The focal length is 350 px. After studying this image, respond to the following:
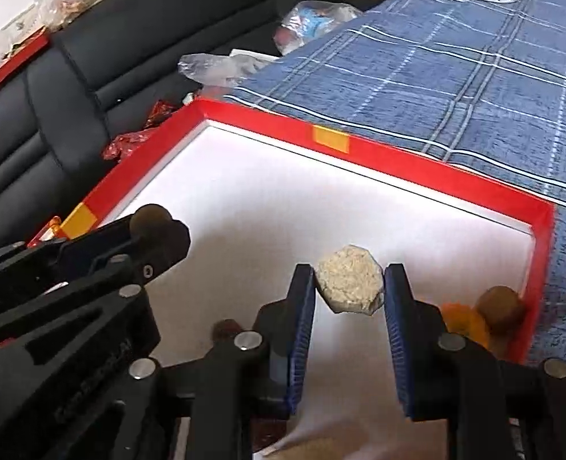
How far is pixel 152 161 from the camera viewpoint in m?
0.238

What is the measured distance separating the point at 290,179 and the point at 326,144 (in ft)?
0.097

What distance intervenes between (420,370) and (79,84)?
3.243 feet

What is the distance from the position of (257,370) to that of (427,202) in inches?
5.36

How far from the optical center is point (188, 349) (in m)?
0.161

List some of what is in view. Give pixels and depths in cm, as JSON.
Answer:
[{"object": "brown round fruit", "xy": [502, 305], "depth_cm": 11.7}]

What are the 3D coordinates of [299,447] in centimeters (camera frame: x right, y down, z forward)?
(0.2, 7.5, 10.4)

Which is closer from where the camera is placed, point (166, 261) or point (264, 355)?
point (264, 355)

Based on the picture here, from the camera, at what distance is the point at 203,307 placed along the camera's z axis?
0.173 meters

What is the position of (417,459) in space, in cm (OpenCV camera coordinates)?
(4.6, 9.0, 10.7)

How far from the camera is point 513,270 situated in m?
0.140

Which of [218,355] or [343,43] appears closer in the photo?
[218,355]

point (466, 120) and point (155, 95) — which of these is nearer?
point (466, 120)

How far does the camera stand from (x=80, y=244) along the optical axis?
13.1 cm

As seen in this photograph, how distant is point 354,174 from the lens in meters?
0.198

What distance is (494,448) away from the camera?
44 millimetres

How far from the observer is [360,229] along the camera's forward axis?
17.6cm

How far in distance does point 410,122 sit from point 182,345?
0.202 meters
